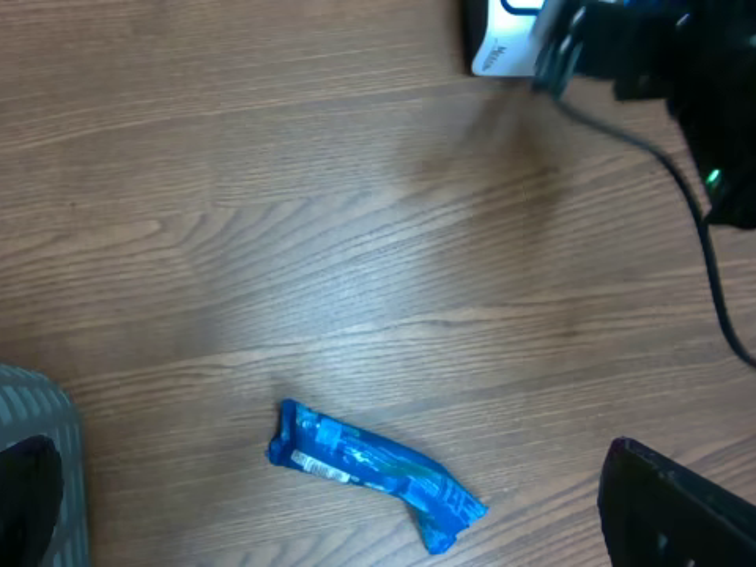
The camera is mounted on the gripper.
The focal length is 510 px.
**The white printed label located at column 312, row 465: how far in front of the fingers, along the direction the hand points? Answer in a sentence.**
The white printed label located at column 312, row 465 lies ahead of the gripper tips, along the gripper axis, by 0.228 m.

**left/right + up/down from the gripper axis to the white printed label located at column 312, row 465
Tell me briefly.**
You'd move 0.009 m to the left and 0.232 m down.

